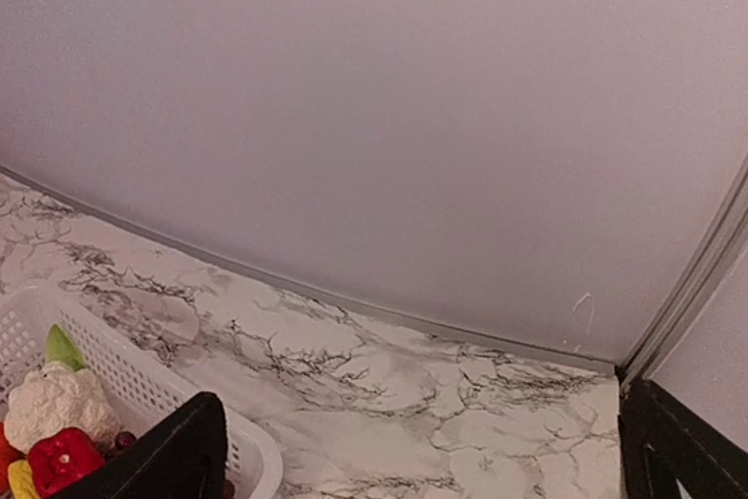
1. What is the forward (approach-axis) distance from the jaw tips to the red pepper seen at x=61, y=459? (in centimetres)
6.7 cm
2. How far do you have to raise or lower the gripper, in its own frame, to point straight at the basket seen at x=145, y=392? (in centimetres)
down by 22.2 cm
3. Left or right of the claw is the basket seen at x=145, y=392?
left
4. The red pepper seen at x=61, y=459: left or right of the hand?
left
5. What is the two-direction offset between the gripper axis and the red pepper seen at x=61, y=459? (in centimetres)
left by 28.1 cm; down by 21.2 cm
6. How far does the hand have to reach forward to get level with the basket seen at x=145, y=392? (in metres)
0.162 m
